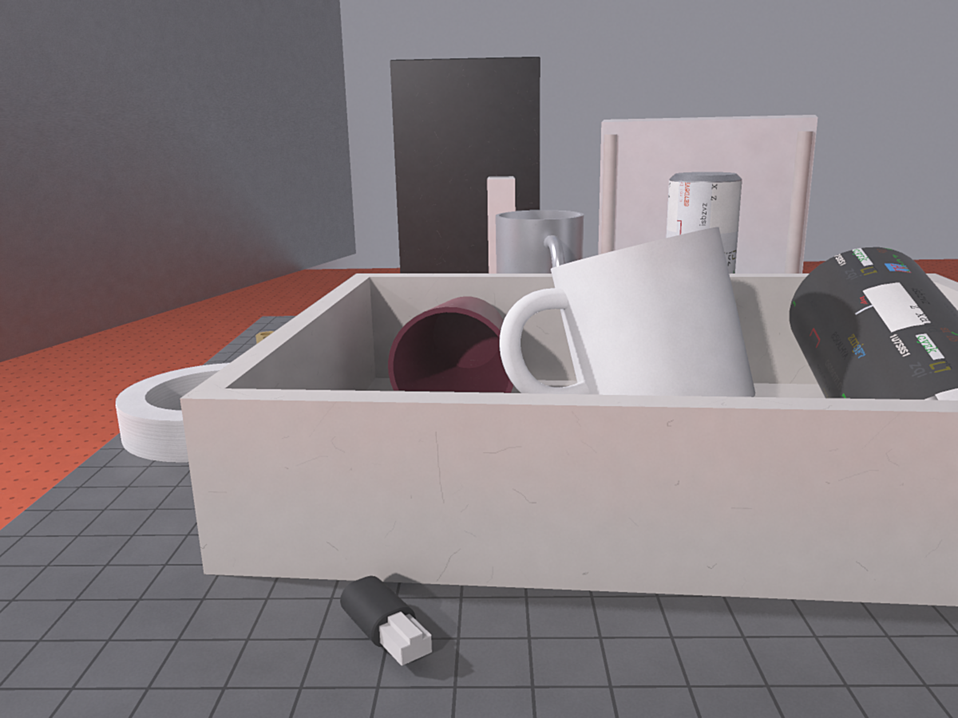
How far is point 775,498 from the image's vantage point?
278mm

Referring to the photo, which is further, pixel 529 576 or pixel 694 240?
pixel 694 240

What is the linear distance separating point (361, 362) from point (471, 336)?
0.074 metres

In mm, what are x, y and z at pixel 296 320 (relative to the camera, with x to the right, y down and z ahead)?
(-96, -20, 409)

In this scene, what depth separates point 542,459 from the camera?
283 millimetres

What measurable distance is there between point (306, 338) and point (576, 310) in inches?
5.46

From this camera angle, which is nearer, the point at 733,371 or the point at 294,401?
the point at 294,401

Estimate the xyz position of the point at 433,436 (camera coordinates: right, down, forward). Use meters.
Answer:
(-0.017, 0.029, 0.285)

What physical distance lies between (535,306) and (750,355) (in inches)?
8.38

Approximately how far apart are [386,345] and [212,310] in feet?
11.582

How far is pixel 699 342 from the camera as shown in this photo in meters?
0.348

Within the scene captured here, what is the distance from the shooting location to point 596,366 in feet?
1.195

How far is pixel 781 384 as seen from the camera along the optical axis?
51.6 centimetres

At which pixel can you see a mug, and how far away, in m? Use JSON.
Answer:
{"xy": [642, 322], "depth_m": 0.347}

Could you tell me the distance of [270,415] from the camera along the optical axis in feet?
0.951

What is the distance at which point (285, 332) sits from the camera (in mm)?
385

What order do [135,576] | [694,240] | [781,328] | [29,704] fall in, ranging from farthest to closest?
[781,328], [694,240], [135,576], [29,704]

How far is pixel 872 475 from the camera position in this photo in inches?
10.71
